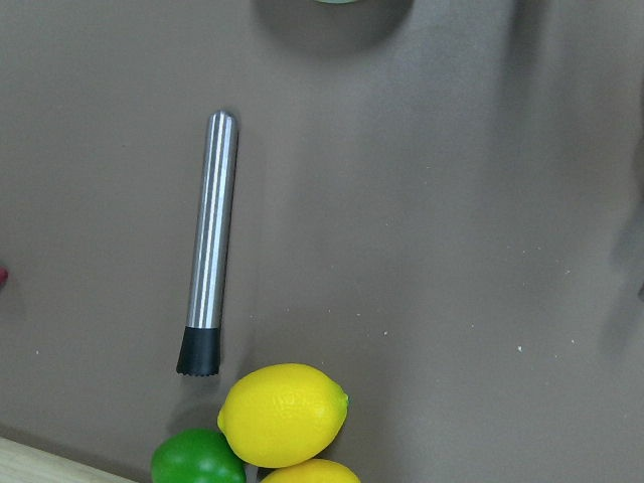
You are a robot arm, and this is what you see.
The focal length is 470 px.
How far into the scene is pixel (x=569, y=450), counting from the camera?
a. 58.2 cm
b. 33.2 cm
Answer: b
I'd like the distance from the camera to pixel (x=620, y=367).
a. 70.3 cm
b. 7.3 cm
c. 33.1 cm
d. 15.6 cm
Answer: c
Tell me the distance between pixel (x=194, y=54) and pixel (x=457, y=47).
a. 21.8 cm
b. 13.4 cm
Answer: a
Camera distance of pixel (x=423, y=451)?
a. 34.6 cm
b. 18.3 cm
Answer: a
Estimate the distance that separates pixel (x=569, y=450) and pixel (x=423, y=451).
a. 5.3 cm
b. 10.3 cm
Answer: b
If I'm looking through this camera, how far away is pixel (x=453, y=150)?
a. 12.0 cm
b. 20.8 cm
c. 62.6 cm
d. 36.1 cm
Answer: d
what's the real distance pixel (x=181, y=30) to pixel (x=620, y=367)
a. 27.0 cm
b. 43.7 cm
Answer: b
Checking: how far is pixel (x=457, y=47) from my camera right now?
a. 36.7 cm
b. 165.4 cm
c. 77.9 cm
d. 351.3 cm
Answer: a
